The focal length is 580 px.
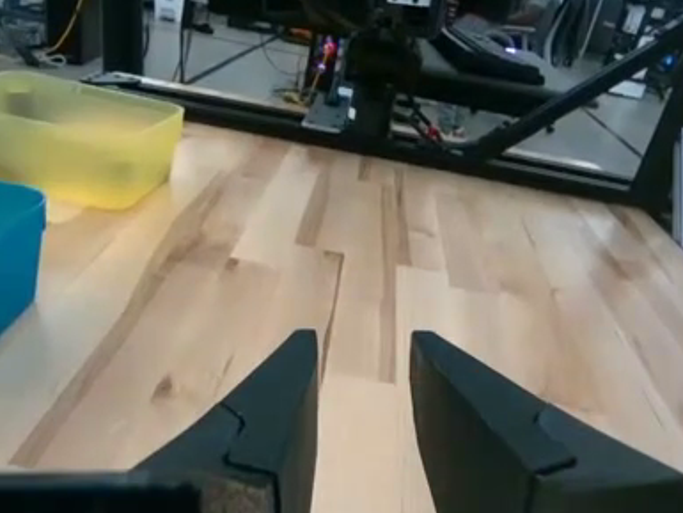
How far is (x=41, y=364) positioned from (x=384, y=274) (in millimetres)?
259

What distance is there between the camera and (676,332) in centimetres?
46.8

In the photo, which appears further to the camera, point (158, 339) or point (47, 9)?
point (47, 9)

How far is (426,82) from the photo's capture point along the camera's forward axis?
3.436ft

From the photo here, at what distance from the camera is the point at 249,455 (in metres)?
0.061

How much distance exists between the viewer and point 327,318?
39.5cm

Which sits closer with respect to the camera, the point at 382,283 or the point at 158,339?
the point at 158,339

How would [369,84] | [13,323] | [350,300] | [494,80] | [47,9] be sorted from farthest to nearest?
[47,9]
[494,80]
[369,84]
[350,300]
[13,323]

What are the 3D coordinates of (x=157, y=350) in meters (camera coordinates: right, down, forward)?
(-0.109, 0.055, 0.333)

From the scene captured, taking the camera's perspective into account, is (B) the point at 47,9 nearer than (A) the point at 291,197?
No

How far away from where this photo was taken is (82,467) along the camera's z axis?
0.831 ft

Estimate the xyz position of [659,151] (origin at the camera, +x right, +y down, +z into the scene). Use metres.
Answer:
(0.383, -0.127, 0.709)

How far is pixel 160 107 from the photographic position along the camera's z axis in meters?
0.541

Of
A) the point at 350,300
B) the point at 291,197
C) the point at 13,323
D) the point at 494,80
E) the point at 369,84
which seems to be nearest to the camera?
the point at 13,323

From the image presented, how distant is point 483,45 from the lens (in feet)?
3.667

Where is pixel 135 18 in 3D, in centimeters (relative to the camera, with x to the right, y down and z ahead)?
(-67.0, -77.3, 182.5)

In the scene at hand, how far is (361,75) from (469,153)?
16.6 centimetres

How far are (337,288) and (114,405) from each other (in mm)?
191

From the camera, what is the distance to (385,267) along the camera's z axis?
0.476m

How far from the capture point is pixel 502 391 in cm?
8.0

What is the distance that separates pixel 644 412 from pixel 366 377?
17.8cm

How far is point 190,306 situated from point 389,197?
0.967 feet

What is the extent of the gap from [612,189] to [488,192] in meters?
0.173
